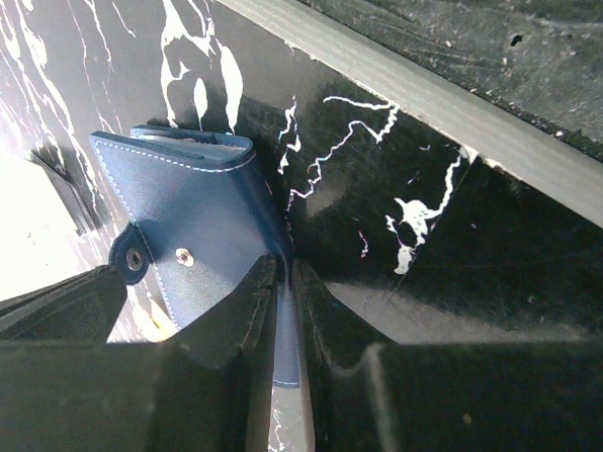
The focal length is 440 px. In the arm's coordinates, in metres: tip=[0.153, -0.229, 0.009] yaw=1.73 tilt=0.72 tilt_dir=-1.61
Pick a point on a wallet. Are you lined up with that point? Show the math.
Wallet: pixel (184, 176)
Going straight down, the gripper lands at: (292, 258)
Offset right in the picture ≈ -0.030 m
Offset up in the picture ≈ 0.030 m
Picture right, in the arm's axes = (cos(yaw), sin(yaw)) = (cos(1.73), sin(1.73)) = (-0.159, 0.987)
Picture up, in the arm's axes = (-sin(yaw), cos(yaw)) = (-0.987, -0.159)
Move = offset right × picture right + offset up × picture up = -0.030 × (-0.159, 0.987) + 0.030 × (-0.987, -0.159) = (-0.025, -0.034) m
Goal = tip + move = (0.153, -0.229) + (-0.025, -0.034) = (0.128, -0.263) m
Distance to move = √((-0.025)² + (-0.034)²) = 0.042 m
Lined up (within 0.02 m)? 0.042 ≥ 0.02, so no
